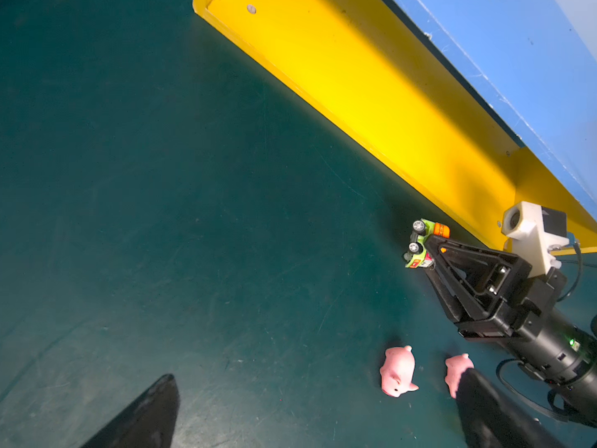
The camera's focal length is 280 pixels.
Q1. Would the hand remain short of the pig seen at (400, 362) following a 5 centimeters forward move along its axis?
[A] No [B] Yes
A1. [B] Yes

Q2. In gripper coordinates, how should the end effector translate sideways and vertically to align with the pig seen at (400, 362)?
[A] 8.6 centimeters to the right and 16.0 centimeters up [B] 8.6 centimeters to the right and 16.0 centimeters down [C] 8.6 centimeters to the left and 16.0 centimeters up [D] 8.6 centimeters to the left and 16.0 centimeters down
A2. [B] 8.6 centimeters to the right and 16.0 centimeters down

